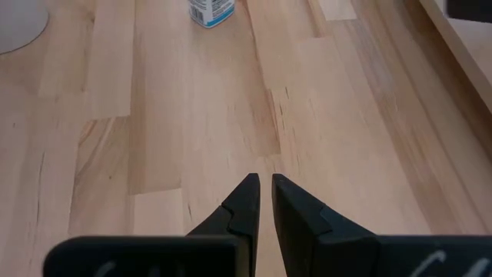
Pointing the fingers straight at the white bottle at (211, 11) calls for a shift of 1.9 inches to the left and 3.7 inches up.
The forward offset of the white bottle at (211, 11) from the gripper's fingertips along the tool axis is 8.4 inches.
